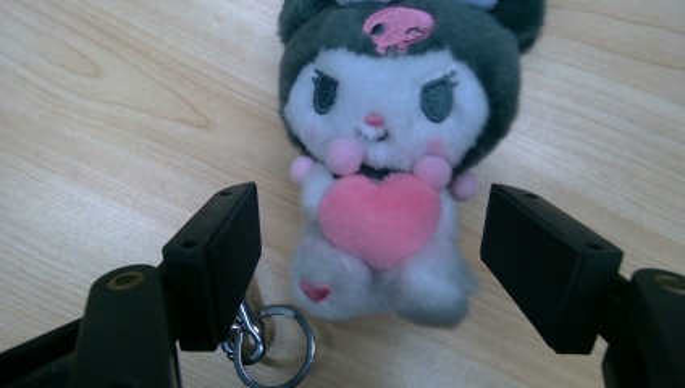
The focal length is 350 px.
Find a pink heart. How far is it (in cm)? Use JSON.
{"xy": [378, 217], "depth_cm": 8.9}
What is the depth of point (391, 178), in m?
0.094
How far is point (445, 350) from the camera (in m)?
0.136
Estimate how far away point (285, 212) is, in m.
0.137
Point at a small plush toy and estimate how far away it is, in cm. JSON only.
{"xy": [401, 80], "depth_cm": 9.3}
